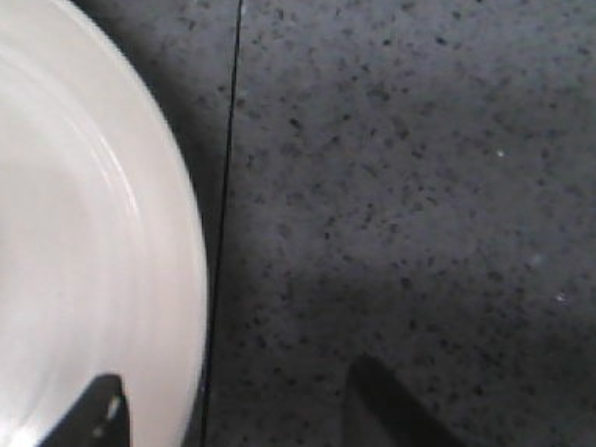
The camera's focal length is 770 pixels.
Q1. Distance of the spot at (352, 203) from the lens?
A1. The depth is 8.8 in.

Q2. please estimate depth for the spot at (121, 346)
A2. Approximately 8.1 in.

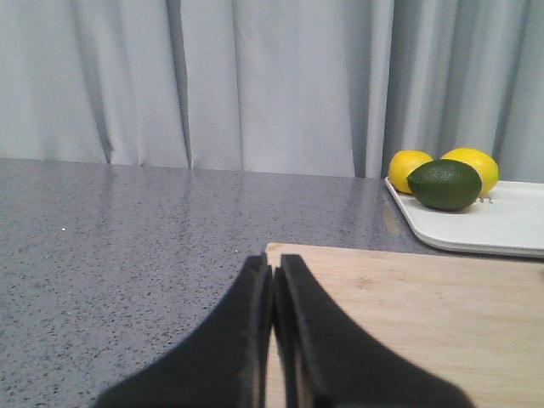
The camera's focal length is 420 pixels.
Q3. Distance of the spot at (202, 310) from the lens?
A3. The depth is 11.9 in.

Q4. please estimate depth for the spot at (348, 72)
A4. Approximately 25.7 in.

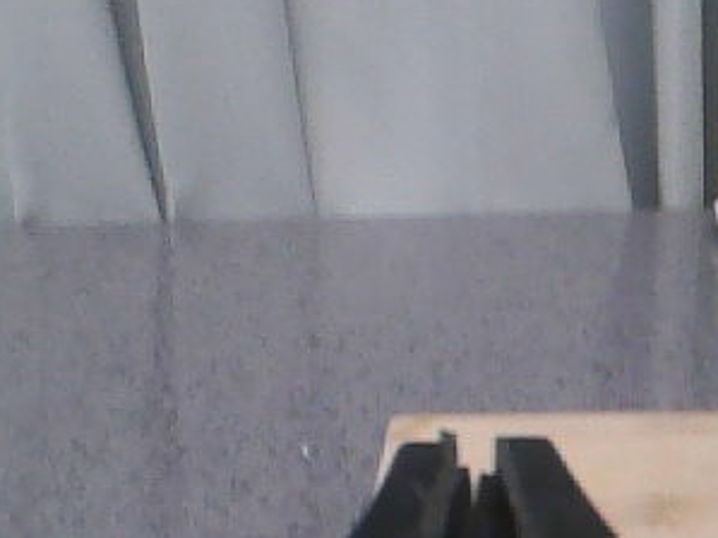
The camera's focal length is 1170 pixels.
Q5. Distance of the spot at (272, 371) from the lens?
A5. The depth is 18.8 in.

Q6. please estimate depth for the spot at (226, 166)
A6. Approximately 27.5 in.

